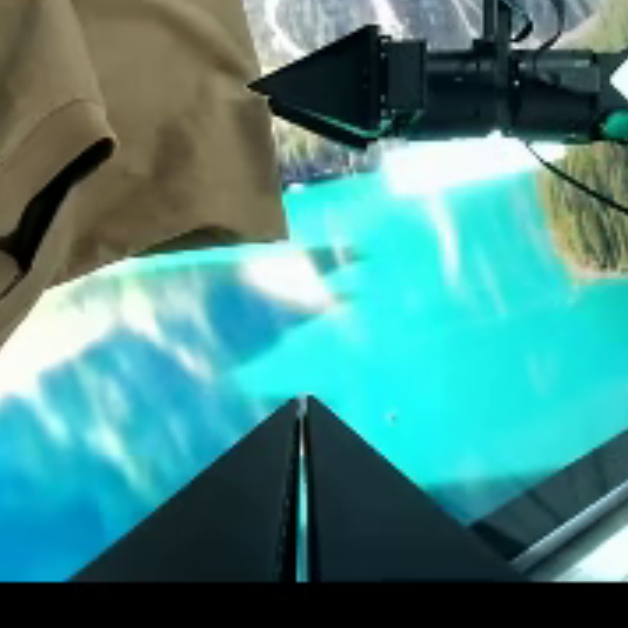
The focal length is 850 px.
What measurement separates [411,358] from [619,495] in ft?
0.88

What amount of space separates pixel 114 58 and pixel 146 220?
97mm

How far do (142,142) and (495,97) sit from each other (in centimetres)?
20.6

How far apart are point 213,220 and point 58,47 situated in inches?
5.49

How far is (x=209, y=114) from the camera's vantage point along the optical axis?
517 millimetres

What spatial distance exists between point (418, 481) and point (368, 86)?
0.31m

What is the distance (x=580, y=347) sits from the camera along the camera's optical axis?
0.80 m

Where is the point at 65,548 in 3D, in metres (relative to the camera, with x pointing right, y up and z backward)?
(-0.143, -0.135, -0.487)

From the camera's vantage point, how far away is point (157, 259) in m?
0.55

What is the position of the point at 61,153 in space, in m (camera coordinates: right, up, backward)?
(-0.123, 0.078, -0.409)

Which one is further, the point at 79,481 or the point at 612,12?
the point at 612,12

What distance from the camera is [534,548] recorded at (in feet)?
2.31

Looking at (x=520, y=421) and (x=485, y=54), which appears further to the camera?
(x=520, y=421)

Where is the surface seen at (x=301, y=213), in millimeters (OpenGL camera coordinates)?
(-9, 74, -624)

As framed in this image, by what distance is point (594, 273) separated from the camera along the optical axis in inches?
32.61

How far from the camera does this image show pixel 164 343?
0.54 metres

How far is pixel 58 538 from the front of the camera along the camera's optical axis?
485 millimetres

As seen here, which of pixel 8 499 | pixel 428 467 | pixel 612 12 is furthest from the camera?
pixel 612 12

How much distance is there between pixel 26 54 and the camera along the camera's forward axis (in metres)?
0.41

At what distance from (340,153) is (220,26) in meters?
0.15

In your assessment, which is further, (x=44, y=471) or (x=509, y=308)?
(x=509, y=308)

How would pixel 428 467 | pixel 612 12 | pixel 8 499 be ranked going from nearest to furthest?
1. pixel 8 499
2. pixel 428 467
3. pixel 612 12

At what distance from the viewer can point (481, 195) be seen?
746 mm
